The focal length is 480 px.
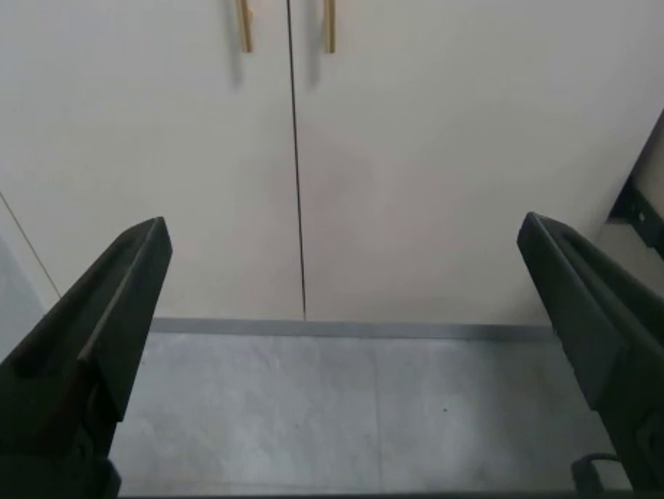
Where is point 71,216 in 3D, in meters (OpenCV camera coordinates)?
(-0.369, -0.047, 0.652)

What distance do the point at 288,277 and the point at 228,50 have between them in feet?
1.169

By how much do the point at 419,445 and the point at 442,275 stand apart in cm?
28.2

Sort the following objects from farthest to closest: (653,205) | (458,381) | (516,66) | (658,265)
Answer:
(458,381), (658,265), (653,205), (516,66)

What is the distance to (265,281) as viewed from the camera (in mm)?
748

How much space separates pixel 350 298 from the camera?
779 mm

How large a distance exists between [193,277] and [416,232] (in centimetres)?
35.0

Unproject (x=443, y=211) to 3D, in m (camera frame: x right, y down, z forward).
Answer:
(0.150, -0.051, 0.648)

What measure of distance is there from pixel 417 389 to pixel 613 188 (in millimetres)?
452

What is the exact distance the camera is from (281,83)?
1.713ft

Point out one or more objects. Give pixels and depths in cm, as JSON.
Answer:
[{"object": "closed cupboard doors", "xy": [432, 130], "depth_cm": 56.1}]

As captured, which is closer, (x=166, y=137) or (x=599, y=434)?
(x=166, y=137)

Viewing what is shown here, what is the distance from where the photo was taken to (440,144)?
575mm

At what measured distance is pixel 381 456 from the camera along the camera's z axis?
757 millimetres

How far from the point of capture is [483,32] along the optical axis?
19.03 inches

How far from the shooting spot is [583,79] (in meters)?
0.518

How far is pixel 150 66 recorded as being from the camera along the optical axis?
50.7cm

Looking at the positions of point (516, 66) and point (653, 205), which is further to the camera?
point (653, 205)
